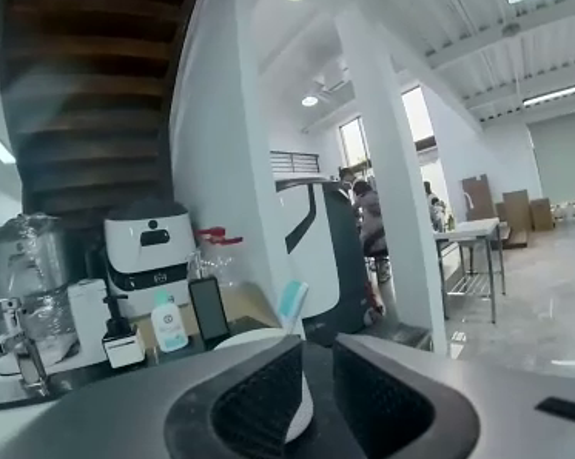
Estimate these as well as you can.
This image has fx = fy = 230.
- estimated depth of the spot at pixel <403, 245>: 1.33 metres.
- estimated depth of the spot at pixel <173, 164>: 2.31 metres.
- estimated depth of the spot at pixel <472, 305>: 1.81 metres.
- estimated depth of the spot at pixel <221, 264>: 0.96 metres.
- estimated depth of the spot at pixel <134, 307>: 1.16 metres.
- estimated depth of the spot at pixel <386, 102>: 1.24 metres.
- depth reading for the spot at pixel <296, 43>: 4.05 metres.
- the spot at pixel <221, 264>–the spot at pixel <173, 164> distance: 1.84 metres.
